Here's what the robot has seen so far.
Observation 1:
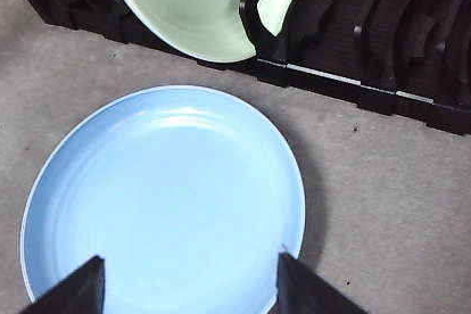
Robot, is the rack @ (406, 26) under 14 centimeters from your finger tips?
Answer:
no
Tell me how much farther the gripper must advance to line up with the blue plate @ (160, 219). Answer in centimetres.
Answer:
21.6 centimeters
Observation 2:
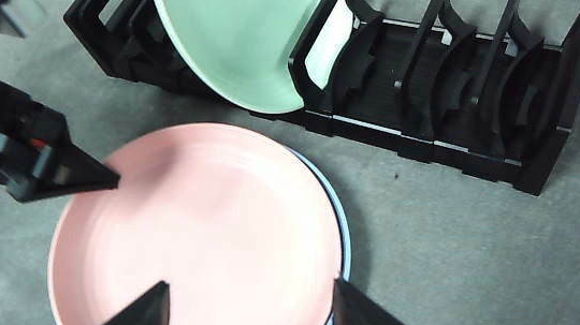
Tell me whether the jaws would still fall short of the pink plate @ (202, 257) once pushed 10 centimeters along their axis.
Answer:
yes
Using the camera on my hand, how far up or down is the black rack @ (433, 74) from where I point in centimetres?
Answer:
up: 1.4 centimeters
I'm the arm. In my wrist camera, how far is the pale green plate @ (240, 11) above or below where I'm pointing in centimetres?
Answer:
up: 5.8 centimeters
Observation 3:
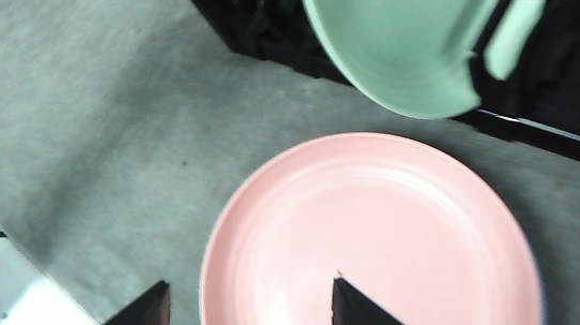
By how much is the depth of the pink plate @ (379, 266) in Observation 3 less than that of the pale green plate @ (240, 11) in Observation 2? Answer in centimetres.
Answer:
5.4 centimeters
